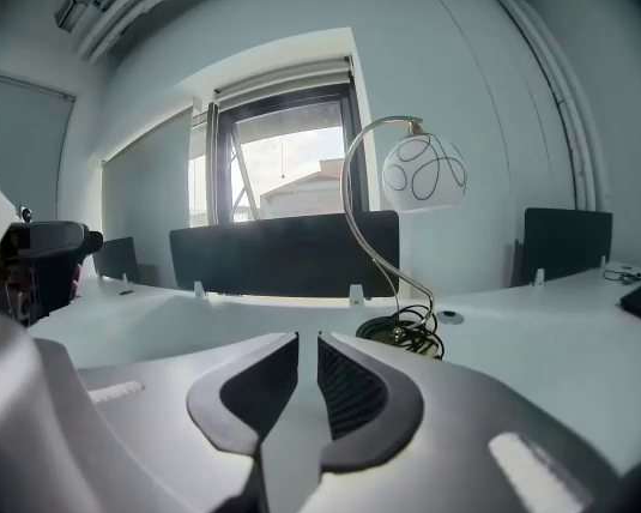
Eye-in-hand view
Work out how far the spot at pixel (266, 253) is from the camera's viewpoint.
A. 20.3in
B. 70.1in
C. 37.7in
A
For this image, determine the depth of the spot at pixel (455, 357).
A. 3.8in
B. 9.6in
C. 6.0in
B
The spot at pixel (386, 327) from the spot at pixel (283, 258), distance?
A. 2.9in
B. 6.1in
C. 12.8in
C
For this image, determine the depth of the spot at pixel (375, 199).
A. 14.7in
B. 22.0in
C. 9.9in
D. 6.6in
B
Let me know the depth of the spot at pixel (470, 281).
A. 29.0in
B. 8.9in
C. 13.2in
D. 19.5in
D
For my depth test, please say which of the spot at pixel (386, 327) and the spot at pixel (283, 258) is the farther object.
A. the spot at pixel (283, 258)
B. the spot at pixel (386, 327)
A
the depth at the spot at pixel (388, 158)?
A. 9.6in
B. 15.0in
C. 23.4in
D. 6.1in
A
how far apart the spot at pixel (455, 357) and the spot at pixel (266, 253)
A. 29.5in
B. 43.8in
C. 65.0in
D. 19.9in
D
